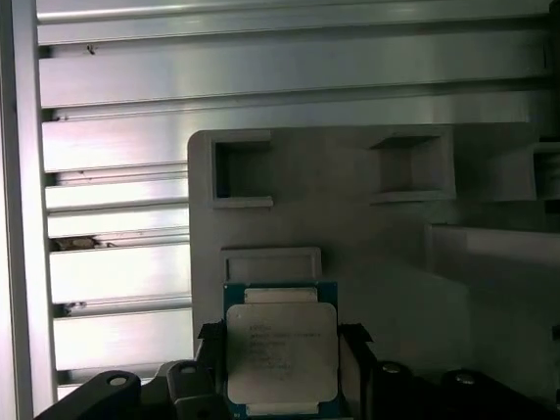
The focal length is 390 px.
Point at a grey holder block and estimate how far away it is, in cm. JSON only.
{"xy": [247, 265], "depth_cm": 21.7}
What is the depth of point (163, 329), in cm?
23.2
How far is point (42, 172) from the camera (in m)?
0.235
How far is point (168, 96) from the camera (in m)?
0.238
